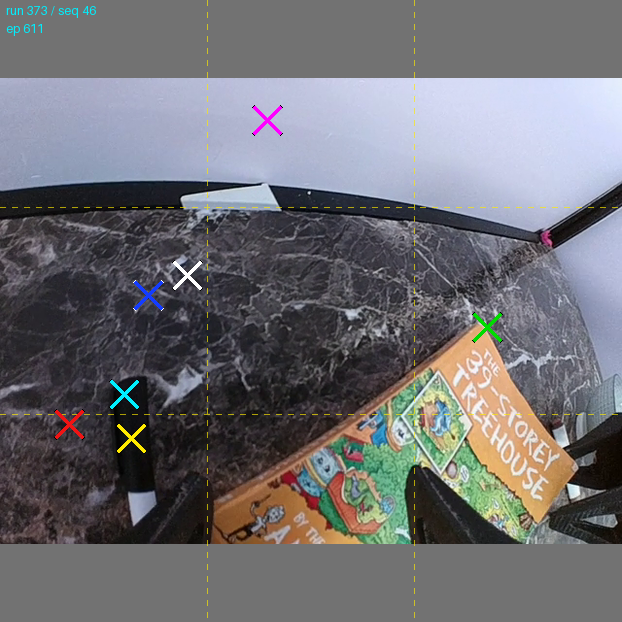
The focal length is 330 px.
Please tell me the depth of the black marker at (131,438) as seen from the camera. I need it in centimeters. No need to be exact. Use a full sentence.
By my estimate, the black marker at (131,438) is 10 centimeters from the camera.
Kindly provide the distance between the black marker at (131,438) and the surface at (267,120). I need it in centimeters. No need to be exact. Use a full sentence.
Measured in 3D, the distance from the black marker at (131,438) to the surface at (267,120) is 16 centimeters.
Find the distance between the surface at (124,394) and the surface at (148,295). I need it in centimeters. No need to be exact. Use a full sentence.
Measured in 3D, the distance from the surface at (124,394) to the surface at (148,295) is 5 centimeters.
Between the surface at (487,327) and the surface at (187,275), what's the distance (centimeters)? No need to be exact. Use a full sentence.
The distance of the surface at (487,327) from the surface at (187,275) is about 23 centimeters.
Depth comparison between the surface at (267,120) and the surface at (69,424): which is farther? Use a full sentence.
Of the surface at (267,120) and the surface at (69,424), the camera is farther from the surface at (267,120).
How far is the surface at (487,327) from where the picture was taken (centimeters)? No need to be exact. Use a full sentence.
Relative to the camera, the surface at (487,327) sits at a depth of 24 centimeters.
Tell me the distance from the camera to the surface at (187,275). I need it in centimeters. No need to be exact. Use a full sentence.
The distance from the camera to the surface at (187,275) comes out to 14 centimeters.
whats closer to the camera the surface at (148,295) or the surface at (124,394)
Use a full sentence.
Depth-wise, of the surface at (148,295) and the surface at (124,394), the nearer is the surface at (124,394).
